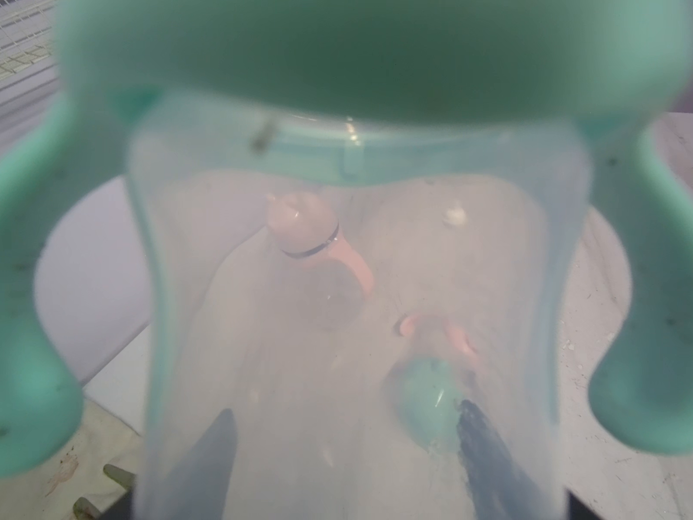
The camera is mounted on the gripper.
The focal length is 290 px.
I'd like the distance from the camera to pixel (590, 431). About 24.0 centimeters
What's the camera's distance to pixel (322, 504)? About 5.9 centimeters
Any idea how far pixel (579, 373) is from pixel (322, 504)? About 30.7 centimeters
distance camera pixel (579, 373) About 26.7 centimeters
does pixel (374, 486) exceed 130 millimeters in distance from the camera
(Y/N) N
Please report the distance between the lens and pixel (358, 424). About 19.3 centimeters
